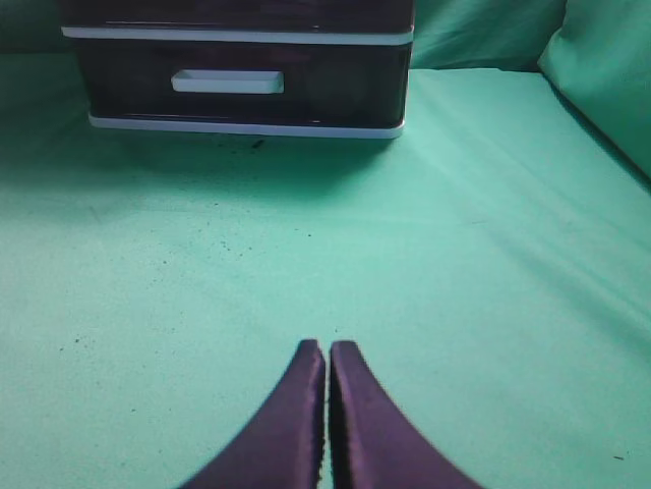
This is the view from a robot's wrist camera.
[request] Do you think pixel [90, 309] or pixel [149, 138] is closer to the camera?
[reply] Pixel [90, 309]
[request] From where this photo was taken, how far away is pixel [586, 98]?
[reply] 50.8 cm
[request] Distance from pixel [586, 98] to pixel [180, 309]?
[reply] 44.3 cm
[request] Order pixel [169, 148] and pixel [248, 412] by distance to the camera: which is closest?
[reply] Pixel [248, 412]
[request] Tell me the distance from the viewpoint to pixel [180, 309].
[reply] 30.9 cm
[request] Depth of pixel [566, 322] from the viewer?
[reply] 29.7 cm
[request] Kindly provide the distance between pixel [169, 148] and pixel [90, 309].
[reply] 20.9 cm
